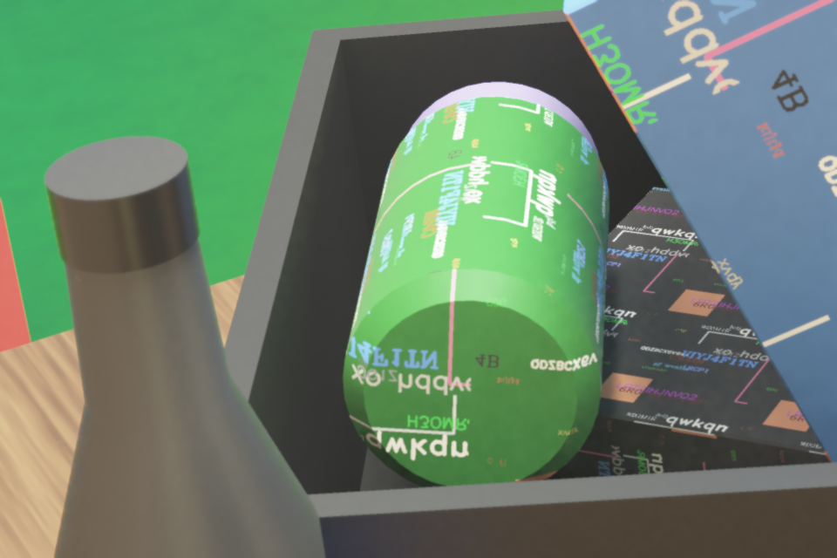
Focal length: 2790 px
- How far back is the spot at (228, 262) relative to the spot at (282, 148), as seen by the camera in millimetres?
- 1855 mm
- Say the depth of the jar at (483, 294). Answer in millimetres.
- 714 mm
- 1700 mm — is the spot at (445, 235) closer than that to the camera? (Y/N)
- Y
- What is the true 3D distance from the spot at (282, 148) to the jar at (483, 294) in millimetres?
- 151 mm
